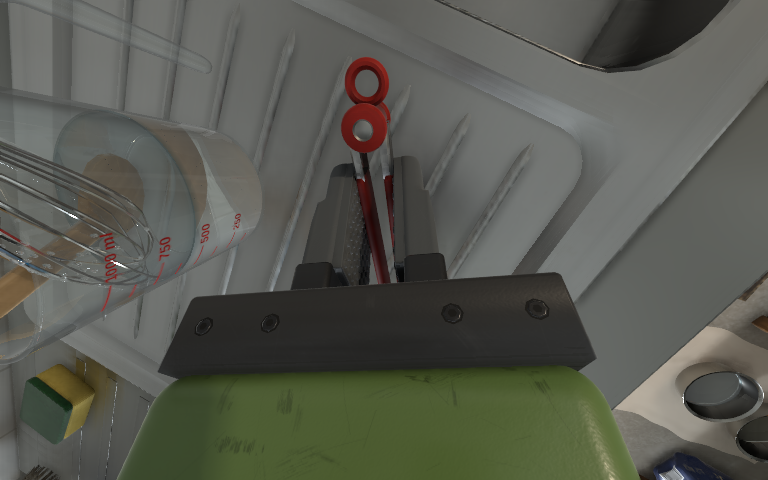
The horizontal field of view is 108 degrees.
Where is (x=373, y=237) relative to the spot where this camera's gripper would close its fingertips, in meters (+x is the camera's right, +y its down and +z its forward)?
(-0.003, 0.020, -0.006)

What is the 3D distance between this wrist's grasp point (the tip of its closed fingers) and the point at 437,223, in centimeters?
9.1

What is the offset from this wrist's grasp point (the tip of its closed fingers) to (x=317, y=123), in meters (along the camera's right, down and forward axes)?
(-0.048, -0.065, 0.079)

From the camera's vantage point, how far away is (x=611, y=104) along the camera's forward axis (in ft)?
0.530

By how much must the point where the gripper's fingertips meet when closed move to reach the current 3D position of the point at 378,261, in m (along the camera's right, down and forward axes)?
(-0.001, 0.032, 0.000)

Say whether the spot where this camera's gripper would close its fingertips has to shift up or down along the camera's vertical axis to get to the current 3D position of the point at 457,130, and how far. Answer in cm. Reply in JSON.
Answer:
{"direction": "up", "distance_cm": 5.2}

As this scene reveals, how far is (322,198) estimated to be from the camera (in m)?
0.225

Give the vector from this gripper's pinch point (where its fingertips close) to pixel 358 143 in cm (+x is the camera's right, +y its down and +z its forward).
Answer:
(-0.8, -1.2, -3.2)

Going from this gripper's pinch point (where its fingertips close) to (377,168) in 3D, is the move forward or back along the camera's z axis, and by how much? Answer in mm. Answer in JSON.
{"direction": "forward", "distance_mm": 78}

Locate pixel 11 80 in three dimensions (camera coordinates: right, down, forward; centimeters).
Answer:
(-34.7, -14.9, 26.0)

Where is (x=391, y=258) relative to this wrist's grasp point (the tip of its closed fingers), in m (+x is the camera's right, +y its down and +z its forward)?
(0.007, 0.036, 0.094)

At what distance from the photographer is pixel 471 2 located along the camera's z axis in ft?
0.989

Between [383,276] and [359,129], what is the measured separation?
69 mm

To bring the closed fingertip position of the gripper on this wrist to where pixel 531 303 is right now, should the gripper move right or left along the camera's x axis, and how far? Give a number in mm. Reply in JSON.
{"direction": "right", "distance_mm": 33}

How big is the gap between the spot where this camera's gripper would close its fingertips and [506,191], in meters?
0.105

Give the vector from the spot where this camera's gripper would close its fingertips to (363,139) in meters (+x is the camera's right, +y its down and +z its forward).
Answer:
(-0.006, -0.013, -0.032)

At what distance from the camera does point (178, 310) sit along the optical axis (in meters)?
0.297

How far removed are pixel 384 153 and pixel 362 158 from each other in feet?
0.065

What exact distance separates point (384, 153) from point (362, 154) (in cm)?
1.9

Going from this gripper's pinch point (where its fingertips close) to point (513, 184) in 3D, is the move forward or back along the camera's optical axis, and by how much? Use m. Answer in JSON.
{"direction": "forward", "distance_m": 0.061}
